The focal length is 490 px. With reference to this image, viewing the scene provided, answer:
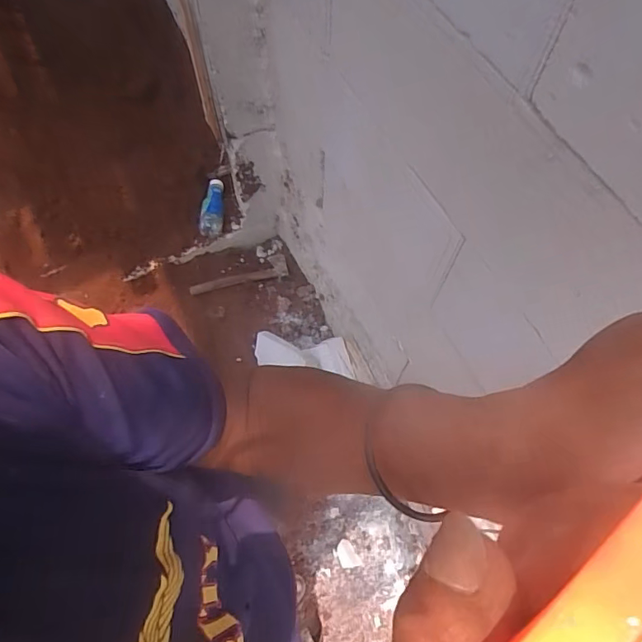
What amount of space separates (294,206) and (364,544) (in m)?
0.956

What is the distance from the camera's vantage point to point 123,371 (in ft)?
0.860

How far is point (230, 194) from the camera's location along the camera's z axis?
55.65 inches

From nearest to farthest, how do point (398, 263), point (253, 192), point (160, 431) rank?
point (160, 431), point (398, 263), point (253, 192)

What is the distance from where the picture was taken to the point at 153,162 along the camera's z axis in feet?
4.623

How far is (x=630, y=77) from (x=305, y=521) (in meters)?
1.224

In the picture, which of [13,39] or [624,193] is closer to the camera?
[624,193]

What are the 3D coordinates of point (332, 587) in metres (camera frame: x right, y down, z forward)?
(0.032, 0.722, 1.317)

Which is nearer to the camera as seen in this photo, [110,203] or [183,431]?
[183,431]

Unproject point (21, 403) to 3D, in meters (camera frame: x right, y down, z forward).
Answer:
(-0.126, 0.035, 0.206)

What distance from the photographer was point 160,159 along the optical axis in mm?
1407

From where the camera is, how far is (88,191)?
1.343m

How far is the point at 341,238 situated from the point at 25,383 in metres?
0.951

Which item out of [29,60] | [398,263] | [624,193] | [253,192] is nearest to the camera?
[624,193]

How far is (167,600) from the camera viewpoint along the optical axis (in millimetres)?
285

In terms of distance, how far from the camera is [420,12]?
673 millimetres

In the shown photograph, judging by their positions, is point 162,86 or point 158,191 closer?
point 158,191

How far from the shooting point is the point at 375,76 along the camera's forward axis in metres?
0.810

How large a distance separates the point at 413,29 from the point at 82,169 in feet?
3.408

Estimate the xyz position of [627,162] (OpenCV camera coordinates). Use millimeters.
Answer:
(215, -112, 342)

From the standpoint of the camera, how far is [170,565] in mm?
285

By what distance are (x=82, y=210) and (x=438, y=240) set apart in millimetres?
979

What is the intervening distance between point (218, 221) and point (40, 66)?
704 millimetres
